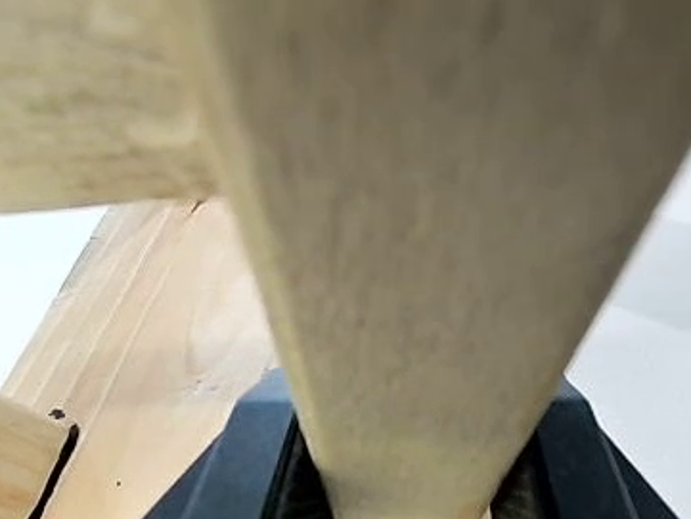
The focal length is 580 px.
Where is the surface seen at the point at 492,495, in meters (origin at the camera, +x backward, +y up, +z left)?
(-0.070, -0.030, -0.019)

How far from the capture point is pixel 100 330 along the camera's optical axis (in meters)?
0.21

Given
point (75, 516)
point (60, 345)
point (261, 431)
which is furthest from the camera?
point (60, 345)

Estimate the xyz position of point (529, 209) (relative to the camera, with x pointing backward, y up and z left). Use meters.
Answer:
(-0.037, 0.003, -0.012)

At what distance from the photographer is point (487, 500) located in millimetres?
71

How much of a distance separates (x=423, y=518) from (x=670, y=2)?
2.67 inches

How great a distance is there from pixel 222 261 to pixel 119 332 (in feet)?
0.14

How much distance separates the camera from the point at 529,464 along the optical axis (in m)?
0.06

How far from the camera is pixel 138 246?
0.24m

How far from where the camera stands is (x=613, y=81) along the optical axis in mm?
30

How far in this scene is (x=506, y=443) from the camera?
5.8 cm

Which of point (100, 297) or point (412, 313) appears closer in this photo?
point (412, 313)

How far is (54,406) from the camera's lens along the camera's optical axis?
0.608 feet

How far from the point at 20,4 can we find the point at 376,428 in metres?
0.04

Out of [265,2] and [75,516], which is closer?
[265,2]

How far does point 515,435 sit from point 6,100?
5.0 centimetres

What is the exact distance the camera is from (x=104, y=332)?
0.678 ft

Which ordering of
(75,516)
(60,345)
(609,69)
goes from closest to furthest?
(609,69) < (75,516) < (60,345)

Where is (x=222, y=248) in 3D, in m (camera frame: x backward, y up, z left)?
(-0.229, 0.004, 0.045)

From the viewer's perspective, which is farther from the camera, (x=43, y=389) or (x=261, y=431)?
(x=43, y=389)

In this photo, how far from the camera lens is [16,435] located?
0.16 metres
